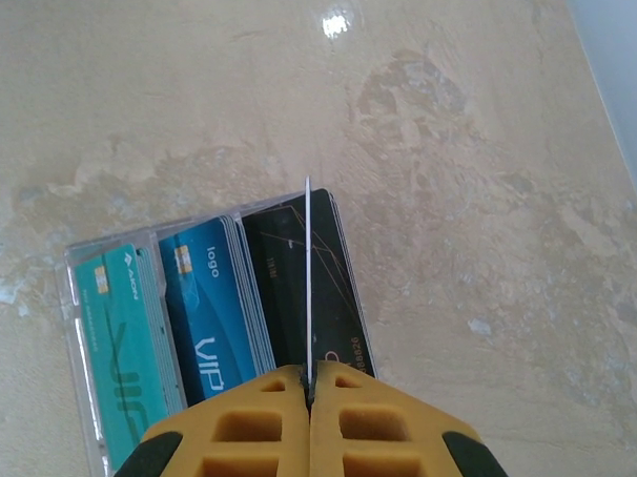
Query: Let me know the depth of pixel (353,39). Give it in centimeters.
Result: ~25.6cm
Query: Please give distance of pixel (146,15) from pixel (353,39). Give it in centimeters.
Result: ~12.1cm
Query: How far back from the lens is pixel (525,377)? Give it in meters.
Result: ~0.251m
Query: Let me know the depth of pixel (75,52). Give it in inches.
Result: ~8.3in
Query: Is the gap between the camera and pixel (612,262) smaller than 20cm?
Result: no
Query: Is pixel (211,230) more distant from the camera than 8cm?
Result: yes
